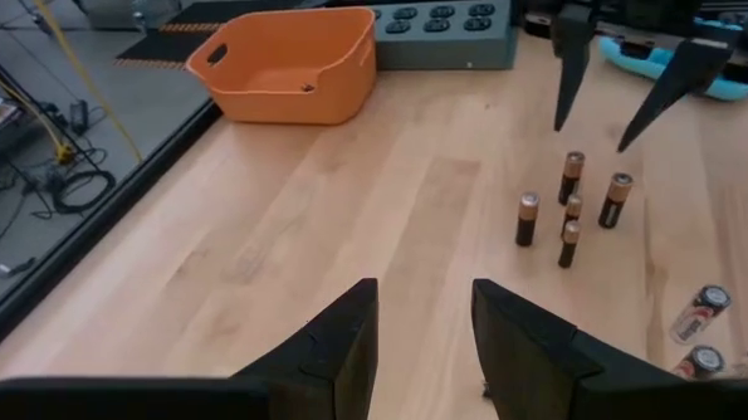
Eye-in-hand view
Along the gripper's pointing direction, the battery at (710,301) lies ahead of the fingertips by 100 mm.
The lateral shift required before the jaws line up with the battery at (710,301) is 166 mm right.
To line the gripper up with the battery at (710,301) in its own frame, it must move 57 mm down.
